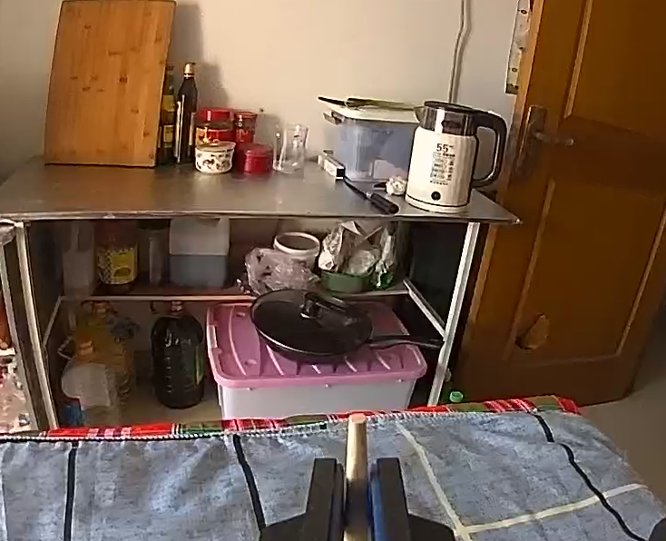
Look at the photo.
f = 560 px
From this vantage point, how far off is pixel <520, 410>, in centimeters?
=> 61 centimeters.
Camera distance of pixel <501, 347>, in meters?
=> 1.60 meters or so.
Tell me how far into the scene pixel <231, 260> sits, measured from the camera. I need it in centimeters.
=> 155 centimeters from the camera.
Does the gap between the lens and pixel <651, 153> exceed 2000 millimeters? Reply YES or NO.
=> NO
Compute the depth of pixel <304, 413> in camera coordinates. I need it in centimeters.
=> 133 centimeters.
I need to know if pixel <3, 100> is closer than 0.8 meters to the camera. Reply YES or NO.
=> NO
